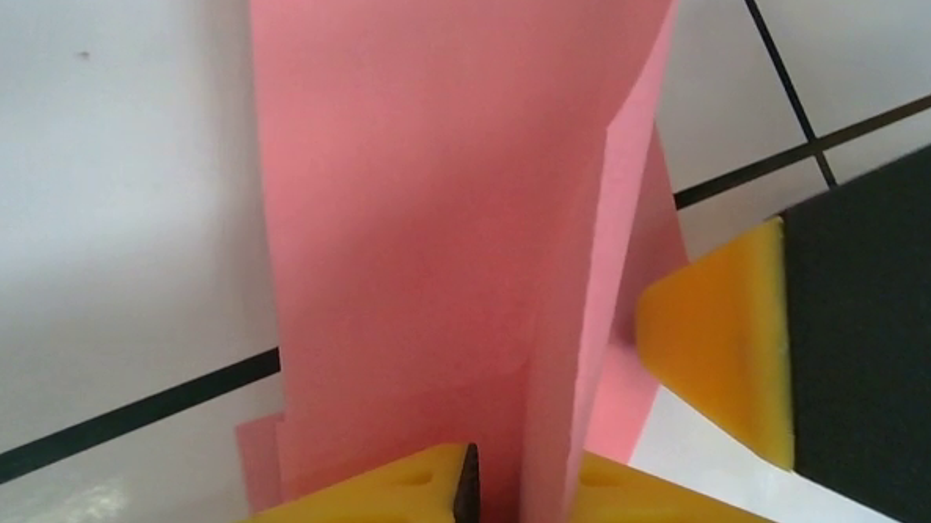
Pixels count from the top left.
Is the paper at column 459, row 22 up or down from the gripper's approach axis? up
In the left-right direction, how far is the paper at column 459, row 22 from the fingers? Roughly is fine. left by 1 centimetre
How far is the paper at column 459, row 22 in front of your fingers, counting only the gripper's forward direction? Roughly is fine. 7 centimetres
